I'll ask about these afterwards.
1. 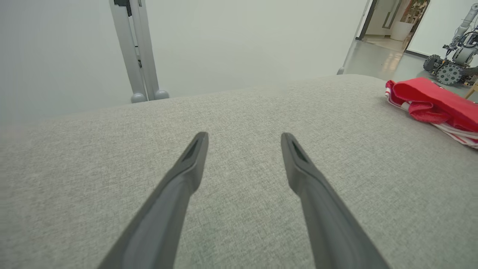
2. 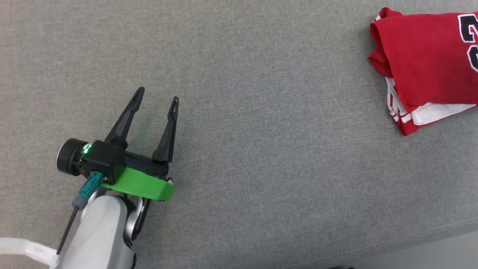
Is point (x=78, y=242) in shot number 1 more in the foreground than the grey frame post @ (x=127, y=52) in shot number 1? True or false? true
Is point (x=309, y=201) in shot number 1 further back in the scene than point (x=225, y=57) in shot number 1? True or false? false
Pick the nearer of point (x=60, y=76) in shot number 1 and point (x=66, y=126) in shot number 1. point (x=66, y=126) in shot number 1
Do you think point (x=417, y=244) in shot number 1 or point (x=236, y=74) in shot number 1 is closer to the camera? point (x=417, y=244) in shot number 1
